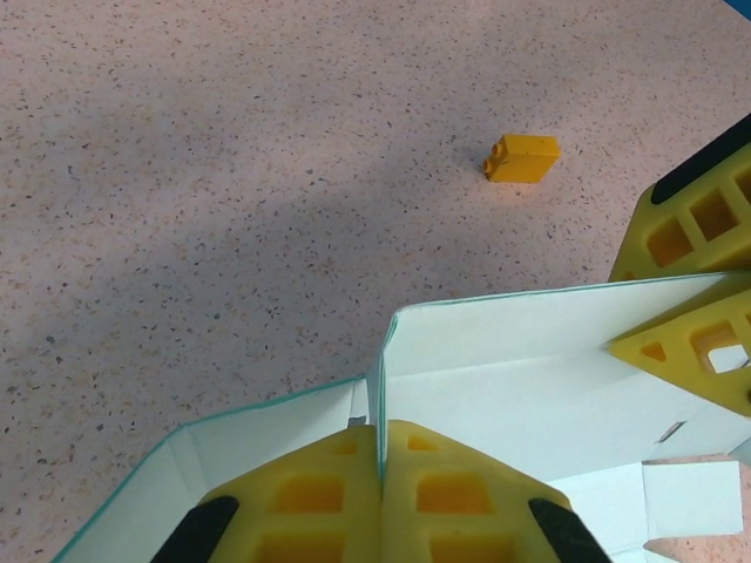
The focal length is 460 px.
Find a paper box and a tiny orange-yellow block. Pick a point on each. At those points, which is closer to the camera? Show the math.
Paper box: pixel (528, 375), depth ~ 13.0 cm
Tiny orange-yellow block: pixel (522, 157), depth ~ 29.6 cm
Depths: 13.0 < 29.6
Closer: paper box
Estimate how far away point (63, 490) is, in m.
0.202
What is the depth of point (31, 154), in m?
0.264
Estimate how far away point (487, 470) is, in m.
0.070
